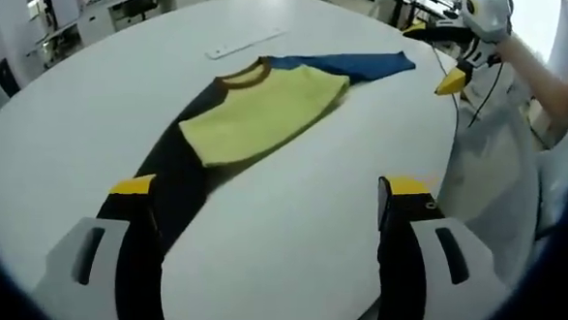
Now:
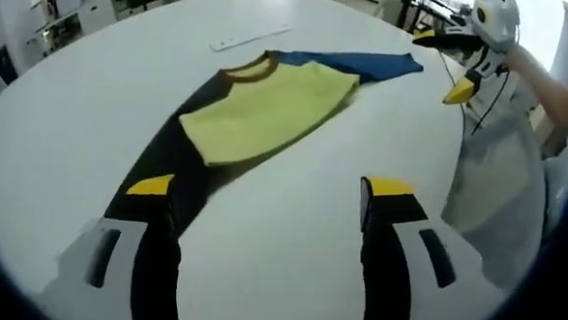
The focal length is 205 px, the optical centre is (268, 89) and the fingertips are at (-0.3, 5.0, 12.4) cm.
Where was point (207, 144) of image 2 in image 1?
[205, 147]
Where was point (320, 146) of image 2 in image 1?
[311, 146]
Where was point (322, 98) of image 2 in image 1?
[312, 100]
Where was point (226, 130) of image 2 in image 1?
[223, 134]
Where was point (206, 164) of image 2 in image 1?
[204, 165]
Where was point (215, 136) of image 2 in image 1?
[212, 139]
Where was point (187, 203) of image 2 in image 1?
[187, 202]
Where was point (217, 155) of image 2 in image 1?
[214, 157]
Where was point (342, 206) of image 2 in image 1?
[340, 204]
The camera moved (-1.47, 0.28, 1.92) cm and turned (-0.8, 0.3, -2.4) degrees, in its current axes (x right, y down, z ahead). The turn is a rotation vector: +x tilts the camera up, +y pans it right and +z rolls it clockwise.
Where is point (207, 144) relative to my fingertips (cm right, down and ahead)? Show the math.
Same point in image 1: (205, 147)
Lens distortion: small
Corrected for the turn = (205, 147) rotated by (0.8, -0.3, 2.4) degrees = (202, 141)
Shift in x = 202 − 207 = -5 px, too small to triangulate
Depth ≈ 24.8 cm
Right of the camera ≈ -7.9 cm
Down from the camera ≈ 6.9 cm
From the fingertips = (right, down, depth) − fingertips = (-7.9, 6.9, 24.8) − (-0.3, 5.0, 12.4) = (-7.6, 1.9, 12.4) cm
Between the fingers? no
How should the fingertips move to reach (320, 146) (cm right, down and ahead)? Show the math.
Same point in image 1: (311, 146)
Lens distortion: small
Corrected for the turn = (311, 146) rotated by (0.8, -0.3, 2.4) degrees = (307, 145)
Shift in x = 307 − 320 = -13 px
Pixels from centre = 307 − 268 = 39 px
Depth = (focal length × move right − pixels from centre × move ahead) / shift = (205 × (-1.47) − 39 × 1.92) / (-13) = (-301.35 − 74.88) / (-13) = -376.23 / (-13) = 28.9 cm
Right of the camera ≈ 7.7 cm
Down from the camera ≈ 8.5 cm
From the fingertips = (right, down, depth) − fingertips = (7.7, 8.5, 28.9) − (-0.3, 5.0, 12.4) = (8.0, 3.5, 16.5) cm
Between the fingers? no
